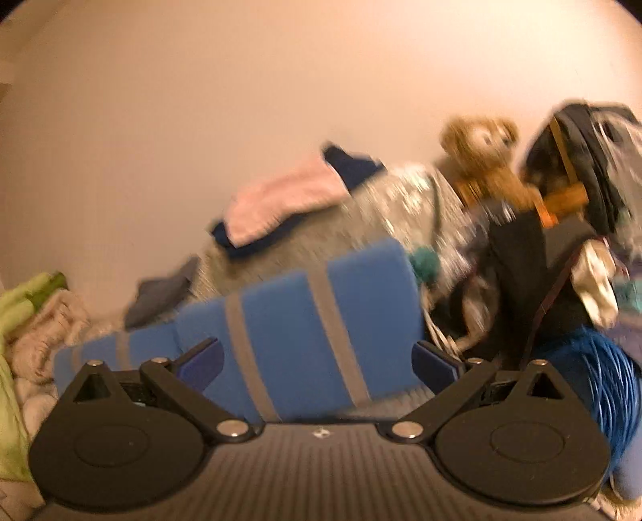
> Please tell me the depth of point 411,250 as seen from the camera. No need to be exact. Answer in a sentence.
The distance between the camera and point 411,250 comes out to 66cm.
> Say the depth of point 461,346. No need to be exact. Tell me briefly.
The range from the camera to point 461,346 is 52cm.
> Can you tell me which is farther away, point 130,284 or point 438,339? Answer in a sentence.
Between point 130,284 and point 438,339, the greater distance from the camera belongs to point 130,284.
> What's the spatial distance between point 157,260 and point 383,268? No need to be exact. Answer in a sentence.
The vector from point 157,260 to point 383,268 has a length of 73cm.
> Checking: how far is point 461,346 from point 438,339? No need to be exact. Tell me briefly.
Point 461,346 and point 438,339 are 5cm apart.
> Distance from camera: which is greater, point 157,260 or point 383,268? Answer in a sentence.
Ranking point 157,260 and point 383,268 by depth, the farther comes out as point 157,260.
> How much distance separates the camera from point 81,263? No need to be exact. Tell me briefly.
The camera is separated from point 81,263 by 89cm.
